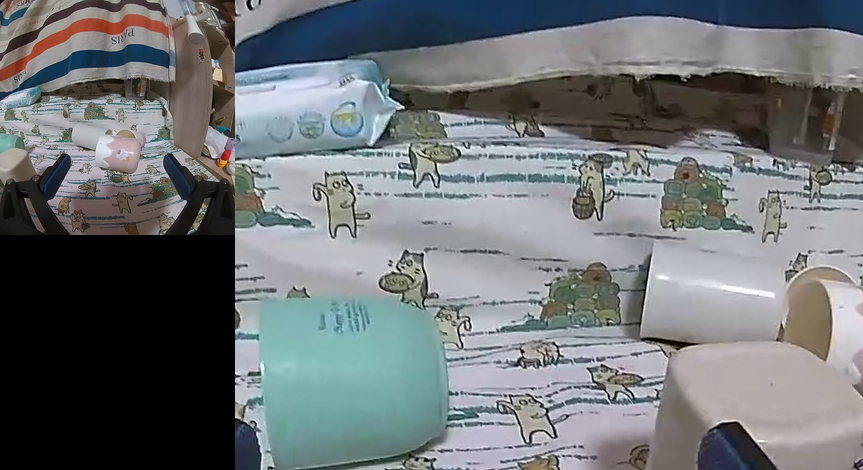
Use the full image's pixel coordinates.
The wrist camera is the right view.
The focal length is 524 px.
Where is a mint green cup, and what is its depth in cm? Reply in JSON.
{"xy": [351, 380], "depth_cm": 23.1}
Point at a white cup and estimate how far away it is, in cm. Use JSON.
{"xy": [710, 296], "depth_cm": 36.7}
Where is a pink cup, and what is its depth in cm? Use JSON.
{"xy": [860, 333], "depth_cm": 26.9}
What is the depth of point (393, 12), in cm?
40.6
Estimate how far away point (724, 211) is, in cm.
43.8
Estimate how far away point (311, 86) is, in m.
0.361
